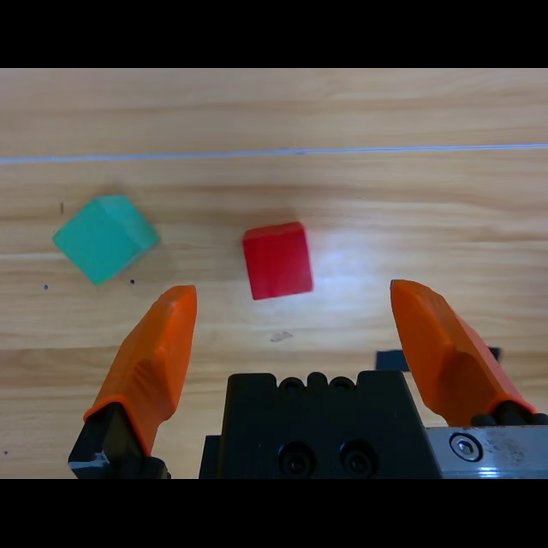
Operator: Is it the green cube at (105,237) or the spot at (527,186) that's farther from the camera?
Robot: the spot at (527,186)
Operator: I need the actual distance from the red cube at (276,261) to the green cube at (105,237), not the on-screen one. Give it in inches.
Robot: ~4.2 inches
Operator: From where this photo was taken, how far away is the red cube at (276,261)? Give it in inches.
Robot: ~8.3 inches
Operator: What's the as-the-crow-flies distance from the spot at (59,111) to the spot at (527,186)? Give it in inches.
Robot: ~12.9 inches
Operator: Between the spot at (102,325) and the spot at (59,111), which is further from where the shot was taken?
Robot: the spot at (102,325)
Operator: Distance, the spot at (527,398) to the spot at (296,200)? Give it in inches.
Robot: ~10.3 inches
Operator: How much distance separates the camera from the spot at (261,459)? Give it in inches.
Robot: ~2.5 inches
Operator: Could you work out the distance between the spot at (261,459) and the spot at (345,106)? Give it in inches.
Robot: ~8.8 inches
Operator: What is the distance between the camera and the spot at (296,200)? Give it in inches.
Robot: ~9.4 inches
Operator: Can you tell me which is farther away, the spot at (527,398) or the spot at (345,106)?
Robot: the spot at (527,398)
